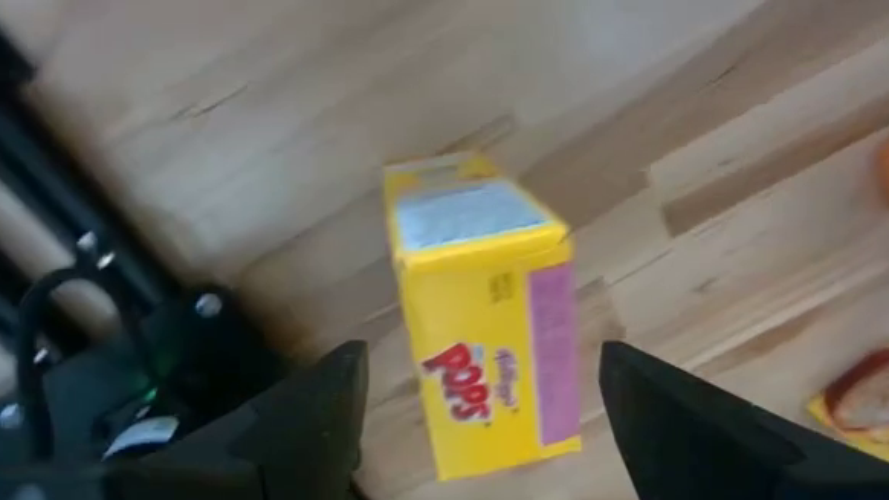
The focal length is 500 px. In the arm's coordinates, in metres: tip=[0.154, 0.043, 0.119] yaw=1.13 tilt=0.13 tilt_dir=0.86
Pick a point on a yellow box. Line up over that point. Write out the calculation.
Yellow box: at (481, 245)
Going straight down, the gripper lands at: (483, 342)
Offset right in the image ≈ 0.000 m
Offset up in the image ≈ 0.024 m
Image right, in the arm's axes = (cos(yaw), sin(yaw)) = (cos(1.13), sin(1.13)) = (0.427, 0.904)
Image up, in the arm's axes = (-sin(yaw), cos(yaw)) = (-0.904, 0.427)
Move = offset right · image right + offset up · image up = 0.000 · (0.427, 0.904) + 0.024 · (-0.904, 0.427) = (-0.022, 0.010) m
New position = tip + move = (0.154, 0.043) + (-0.022, 0.010) = (0.132, 0.053) m
Length of the move = √((-0.022)² + 0.010²) = 0.024 m
Lined up before the move (within 0.02 m)? 0.024 ≥ 0.02, so no
